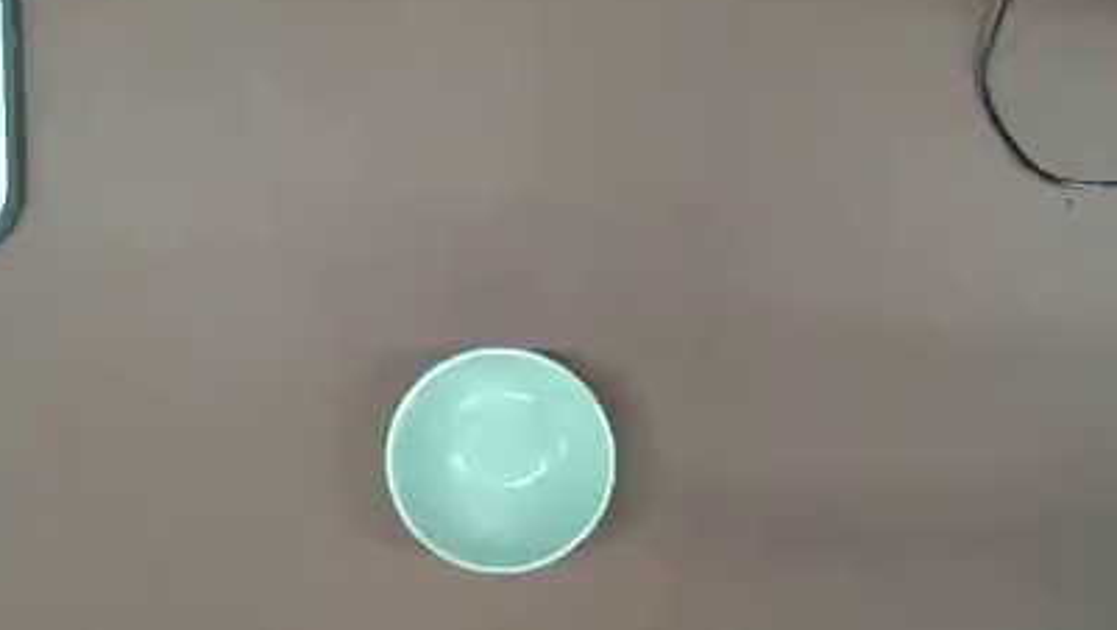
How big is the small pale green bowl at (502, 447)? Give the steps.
Physical span ~ 12.3 cm
Edges: (385, 461), (614, 461)
Span in pixels = 614 - 385 = 229 px
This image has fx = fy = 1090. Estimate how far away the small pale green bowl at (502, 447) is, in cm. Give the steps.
Depth = focal length * physical span / span in pixels = 1090 * 12.3 / 229 = 58.5 cm
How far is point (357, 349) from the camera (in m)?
0.61
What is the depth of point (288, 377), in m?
0.62
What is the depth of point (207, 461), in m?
0.62
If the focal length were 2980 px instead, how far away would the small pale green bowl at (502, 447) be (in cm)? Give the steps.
Depth = focal length * physical span / span in pixels = 2980 * 12.3 / 229 = 160.1 cm
